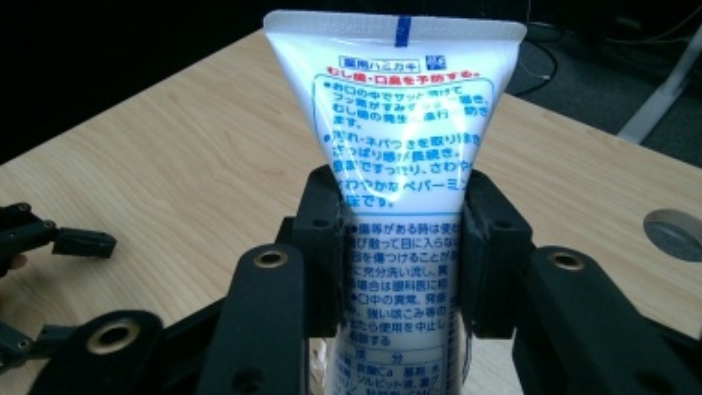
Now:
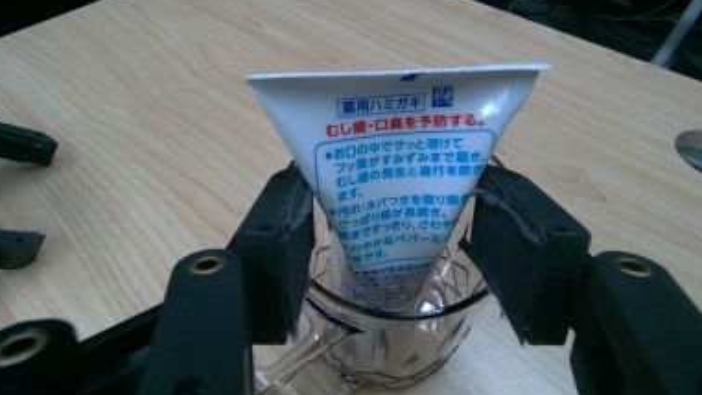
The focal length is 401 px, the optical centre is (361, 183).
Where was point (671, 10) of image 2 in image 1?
[684, 31]
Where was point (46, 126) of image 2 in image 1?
[105, 219]
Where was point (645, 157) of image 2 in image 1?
[616, 239]
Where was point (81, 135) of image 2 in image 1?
[133, 228]
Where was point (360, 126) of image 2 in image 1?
moved
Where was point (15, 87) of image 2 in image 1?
[78, 182]
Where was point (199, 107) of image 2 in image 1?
[229, 198]
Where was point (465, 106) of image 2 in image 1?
moved
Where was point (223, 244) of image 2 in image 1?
hidden
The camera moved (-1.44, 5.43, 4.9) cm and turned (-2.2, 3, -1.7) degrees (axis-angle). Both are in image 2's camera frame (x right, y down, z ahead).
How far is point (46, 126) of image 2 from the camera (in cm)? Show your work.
Same point in image 1: (105, 219)
Lens distortion: small
Corrected for the turn = (105, 219) rotated by (2.2, -3, 1.7) degrees = (74, 196)
Shift in y = 196 − 126 = 70 px
Pixels from centre = 196 − 183 = 13 px
Depth = (focal length × move down − pixels from centre × move ahead) / shift = (401 × 5.43 − 13 × 4.9) / 70 = (2177.43 − 63.7) / 70 = 2113.73 / 70 = 30.2 cm
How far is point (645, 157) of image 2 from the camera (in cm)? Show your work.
Same point in image 1: (616, 239)
Lens distortion: small
Corrected for the turn = (616, 239) rotated by (2.2, -3, 1.7) degrees = (585, 229)
Shift in y = 229 − 157 = 72 px
Pixels from centre = 229 − 183 = 46 px
Depth = (focal length × move down − pixels from centre × move ahead) / shift = (401 × 5.43 − 46 × 4.9) / 72 = (2177.43 − 225.4) / 72 = 1952.03 / 72 = 27.1 cm
